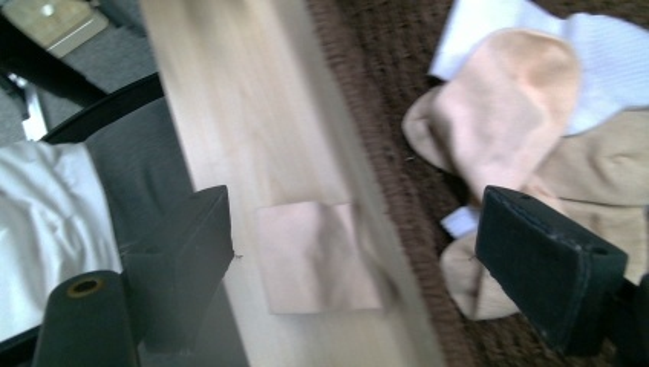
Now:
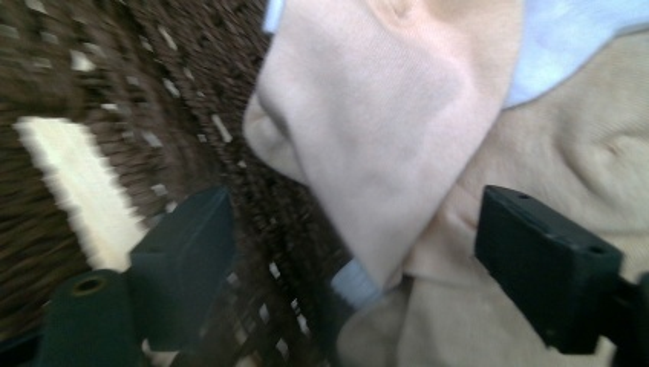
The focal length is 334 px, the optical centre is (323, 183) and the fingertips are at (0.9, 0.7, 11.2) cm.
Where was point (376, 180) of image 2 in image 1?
[500, 158]
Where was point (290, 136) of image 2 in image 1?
[444, 132]
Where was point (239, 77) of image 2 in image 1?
[402, 95]
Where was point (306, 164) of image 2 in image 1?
[457, 145]
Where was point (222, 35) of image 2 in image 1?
[394, 71]
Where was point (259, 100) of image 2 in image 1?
[423, 109]
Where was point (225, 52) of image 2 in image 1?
[396, 80]
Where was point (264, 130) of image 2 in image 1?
[417, 127]
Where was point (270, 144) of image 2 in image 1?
[420, 136]
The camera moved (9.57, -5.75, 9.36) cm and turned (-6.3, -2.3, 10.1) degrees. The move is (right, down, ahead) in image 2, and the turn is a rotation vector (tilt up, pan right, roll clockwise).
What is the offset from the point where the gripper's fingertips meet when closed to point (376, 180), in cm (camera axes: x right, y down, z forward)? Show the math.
In image 1: (500, 158)
Lens distortion: small
With the camera's turn undone = (500, 158) rotated by (6.3, 2.3, -10.1) degrees = (510, 86)
Shift in x = 510 - 376 = 134 px
Pixels from centre = 510 - 323 = 187 px
Depth = (focal length · move right - pixels from centre · move ahead) / shift = (334 · 9.57 - 187 · 9.36) / 134 = (3196.38 - 1750.32) / 134 = 1446.06 / 134 = 10.8 cm
Right of the camera = (x - centre x) · depth / focal length = (376 - 323) · 10.8 / 334 = 1.7 cm
Down from the camera = (y - centre y) · depth / focal length = (180 - 183) · 10.8 / 334 = -0.1 cm
From the fingertips = (right, down, depth) - fingertips = (1.7, -0.1, 10.8) - (0.9, 0.7, 11.2) = (0.8, -0.8, -0.4) cm
If I closed now, would that point be between the fingertips? yes
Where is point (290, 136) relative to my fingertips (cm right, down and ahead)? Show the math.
In image 1: (444, 132)
Lens distortion: small
With the camera's turn undone = (444, 132) rotated by (6.3, 2.3, -10.1) degrees = (448, 70)
Shift in x = 448 - 290 = 158 px
Pixels from centre = 448 - 323 = 125 px
Depth = (focal length · move right - pixels from centre · move ahead) / shift = (334 · 9.57 - 125 · 9.36) / 158 = (3196.38 - 1170) / 158 = 2026.38 / 158 = 12.8 cm
Right of the camera = (x - centre x) · depth / focal length = (290 - 323) · 12.8 / 334 = -1.3 cm
Down from the camera = (y - centre y) · depth / focal length = (136 - 183) · 12.8 / 334 = -1.8 cm
From the fingertips = (right, down, depth) - fingertips = (-1.3, -1.8, 12.8) - (0.9, 0.7, 11.2) = (-2.2, -2.5, 1.6) cm
If I closed now, would that point be between the fingertips? no
